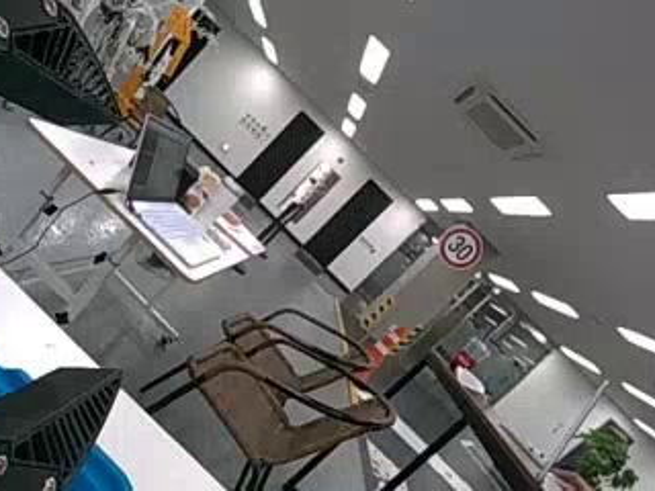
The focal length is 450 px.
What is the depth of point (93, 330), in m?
1.91
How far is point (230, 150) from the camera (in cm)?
840.4
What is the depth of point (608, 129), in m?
2.94
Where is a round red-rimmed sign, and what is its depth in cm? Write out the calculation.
Pixel: (461, 242)
Opposite edges: (461, 226), (461, 269)
Span in pixels = 269 - 226 = 43 px
Real span ≈ 46.0 cm
Distance from the camera = focal length * real span / span in pixels = 450 * 46.0 / 43 = 481.4 cm
